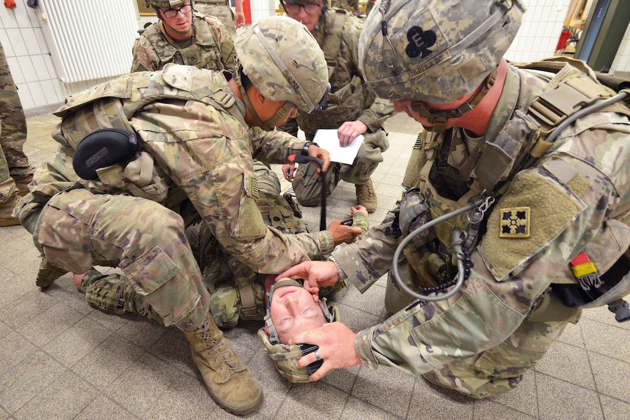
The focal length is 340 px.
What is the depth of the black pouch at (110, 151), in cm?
134.3
